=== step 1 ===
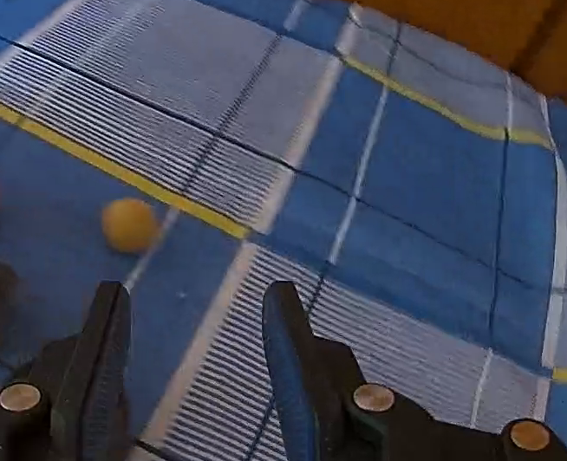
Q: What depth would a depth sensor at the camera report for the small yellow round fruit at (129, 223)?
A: 22.3 centimeters.
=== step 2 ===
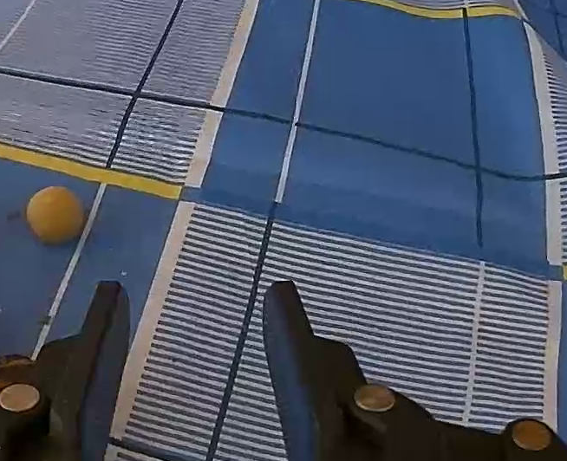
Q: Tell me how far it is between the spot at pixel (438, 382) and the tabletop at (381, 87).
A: 15.0 centimeters.
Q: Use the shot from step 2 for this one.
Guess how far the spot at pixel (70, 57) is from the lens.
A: 26.1 centimeters.
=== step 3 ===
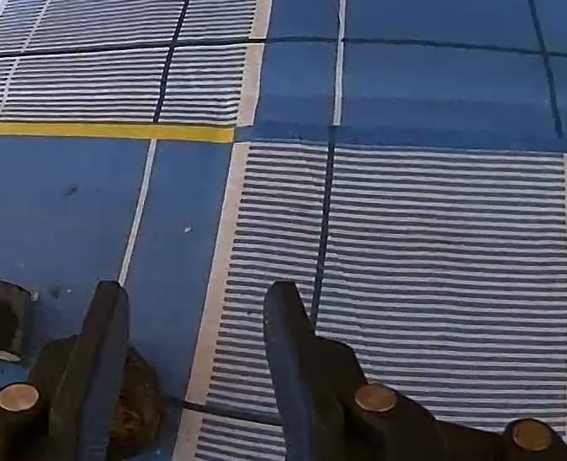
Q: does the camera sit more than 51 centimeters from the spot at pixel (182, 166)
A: No.
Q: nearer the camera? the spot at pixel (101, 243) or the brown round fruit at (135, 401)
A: The brown round fruit at (135, 401).
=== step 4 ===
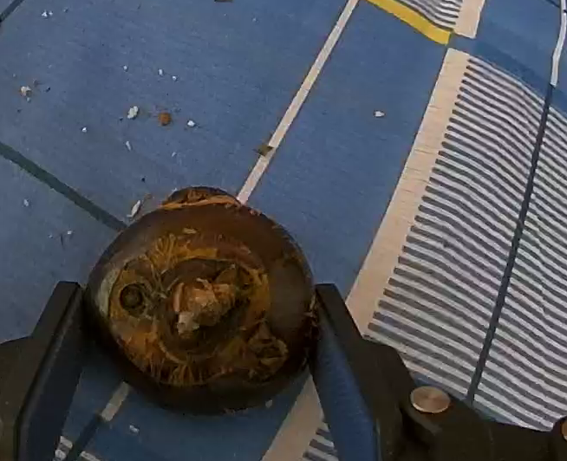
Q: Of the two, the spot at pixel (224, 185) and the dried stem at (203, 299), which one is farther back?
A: The spot at pixel (224, 185).
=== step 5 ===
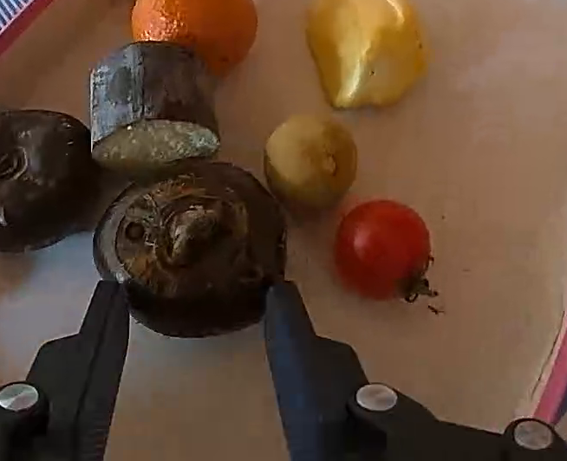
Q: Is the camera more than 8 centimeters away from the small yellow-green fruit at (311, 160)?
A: Yes.
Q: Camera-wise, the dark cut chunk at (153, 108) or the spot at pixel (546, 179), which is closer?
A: The dark cut chunk at (153, 108).
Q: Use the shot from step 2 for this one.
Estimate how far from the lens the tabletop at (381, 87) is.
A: 26.8 centimeters.
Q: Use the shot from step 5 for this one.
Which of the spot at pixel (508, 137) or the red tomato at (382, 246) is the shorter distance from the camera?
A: The red tomato at (382, 246).
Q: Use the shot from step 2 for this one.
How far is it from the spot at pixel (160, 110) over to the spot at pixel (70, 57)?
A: 6.6 centimeters.
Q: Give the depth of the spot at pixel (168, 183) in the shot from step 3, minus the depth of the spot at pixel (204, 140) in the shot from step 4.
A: 7.5 centimeters.
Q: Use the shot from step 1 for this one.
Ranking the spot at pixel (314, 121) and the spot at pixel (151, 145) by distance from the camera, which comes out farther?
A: The spot at pixel (314, 121).
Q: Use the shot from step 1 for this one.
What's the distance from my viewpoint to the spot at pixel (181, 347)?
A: 21.7 centimeters.
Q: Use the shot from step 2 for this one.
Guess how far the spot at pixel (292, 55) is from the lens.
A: 27.3 centimeters.
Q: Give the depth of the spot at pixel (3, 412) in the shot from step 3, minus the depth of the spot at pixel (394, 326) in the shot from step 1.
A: -17.7 centimeters.
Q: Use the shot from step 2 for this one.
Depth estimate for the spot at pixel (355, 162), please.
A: 24.6 centimeters.
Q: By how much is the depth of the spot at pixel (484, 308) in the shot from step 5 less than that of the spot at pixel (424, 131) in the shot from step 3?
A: 5.7 centimeters.
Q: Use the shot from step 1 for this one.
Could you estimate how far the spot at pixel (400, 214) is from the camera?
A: 28.6 centimeters.
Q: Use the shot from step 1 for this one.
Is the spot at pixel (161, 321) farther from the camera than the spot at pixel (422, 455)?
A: Yes.
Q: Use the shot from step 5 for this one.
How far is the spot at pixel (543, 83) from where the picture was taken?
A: 17.7 centimeters.
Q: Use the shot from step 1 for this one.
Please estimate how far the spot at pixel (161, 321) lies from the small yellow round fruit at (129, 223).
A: 4.5 centimeters.
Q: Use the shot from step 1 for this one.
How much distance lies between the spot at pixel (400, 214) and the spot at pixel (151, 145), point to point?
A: 13.8 centimeters.
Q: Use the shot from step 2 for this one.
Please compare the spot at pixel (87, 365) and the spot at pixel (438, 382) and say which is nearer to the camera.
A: The spot at pixel (87, 365).
